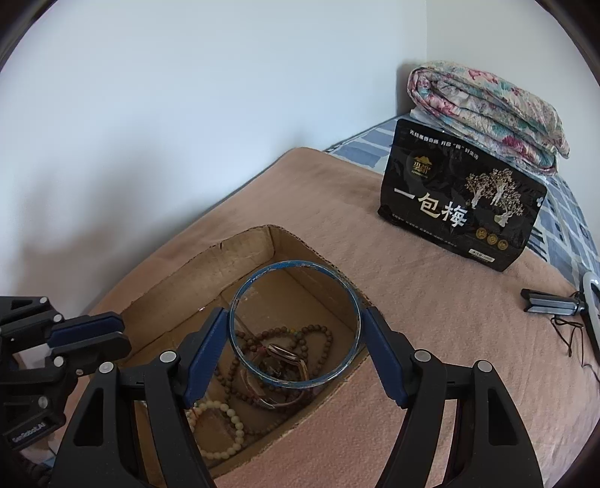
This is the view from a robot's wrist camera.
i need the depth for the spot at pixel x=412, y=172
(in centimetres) 26.1 centimetres
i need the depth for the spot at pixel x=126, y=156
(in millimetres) 231 millimetres
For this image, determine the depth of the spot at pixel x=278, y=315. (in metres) 0.233 metres
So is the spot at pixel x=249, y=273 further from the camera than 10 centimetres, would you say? yes
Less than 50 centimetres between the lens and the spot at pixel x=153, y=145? yes
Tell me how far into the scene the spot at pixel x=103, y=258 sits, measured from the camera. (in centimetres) 26.1 centimetres
